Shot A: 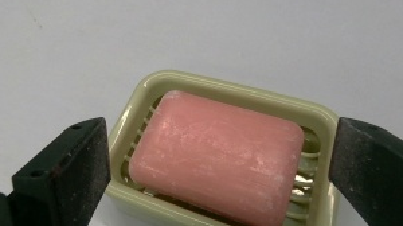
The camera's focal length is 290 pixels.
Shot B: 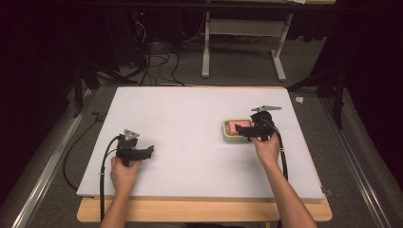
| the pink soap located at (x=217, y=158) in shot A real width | 5.2 centimetres |
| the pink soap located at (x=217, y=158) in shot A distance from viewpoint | 13.7 centimetres |
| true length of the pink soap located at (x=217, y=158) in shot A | 7.4 centimetres |
